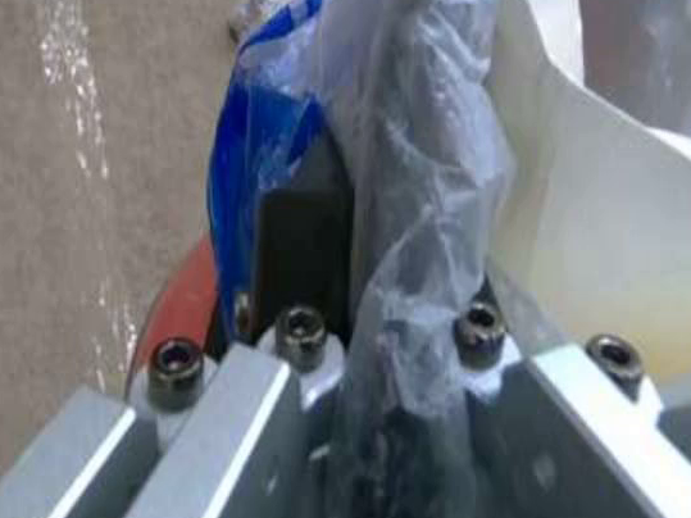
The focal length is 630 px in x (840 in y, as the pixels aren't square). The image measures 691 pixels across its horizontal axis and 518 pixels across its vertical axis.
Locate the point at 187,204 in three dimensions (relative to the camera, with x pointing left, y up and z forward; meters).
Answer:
(0.136, 0.035, 0.535)

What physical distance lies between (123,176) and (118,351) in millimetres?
112

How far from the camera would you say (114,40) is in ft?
1.775

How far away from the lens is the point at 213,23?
0.599m

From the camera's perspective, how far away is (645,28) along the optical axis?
0.544 ft

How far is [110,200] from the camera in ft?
1.645

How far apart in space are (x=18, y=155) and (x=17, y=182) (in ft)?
0.059

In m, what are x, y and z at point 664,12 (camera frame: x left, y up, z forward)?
(-0.080, 0.047, 0.162)

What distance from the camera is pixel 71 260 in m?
0.472

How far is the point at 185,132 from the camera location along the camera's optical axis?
552 millimetres

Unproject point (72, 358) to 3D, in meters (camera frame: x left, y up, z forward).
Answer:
(0.201, -0.055, 0.456)

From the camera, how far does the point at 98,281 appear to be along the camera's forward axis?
0.479 meters

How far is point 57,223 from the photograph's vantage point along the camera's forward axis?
1.557ft

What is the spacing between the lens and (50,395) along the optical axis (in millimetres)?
442
